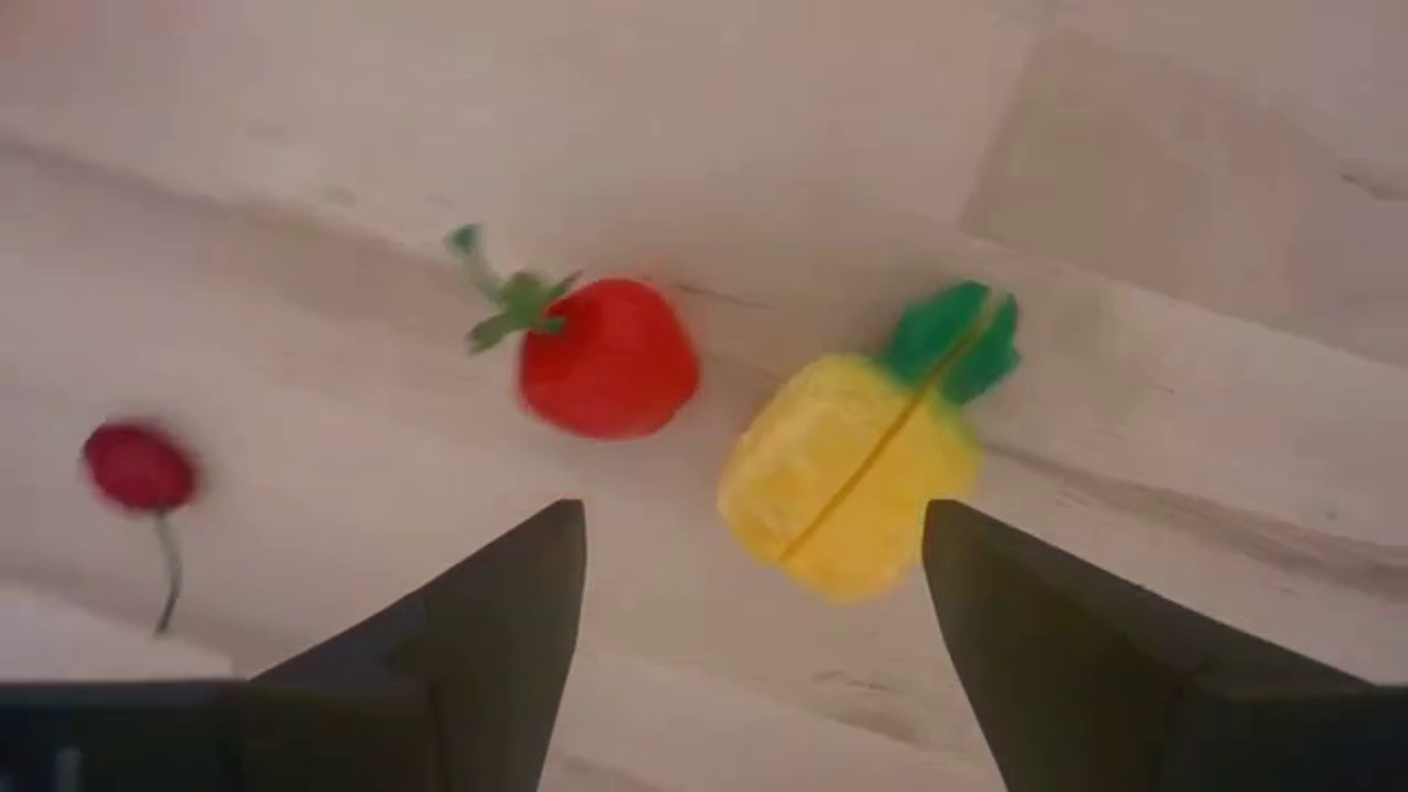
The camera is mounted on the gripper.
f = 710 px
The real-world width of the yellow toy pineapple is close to 1.7in.
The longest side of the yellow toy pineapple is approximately 3.0in.
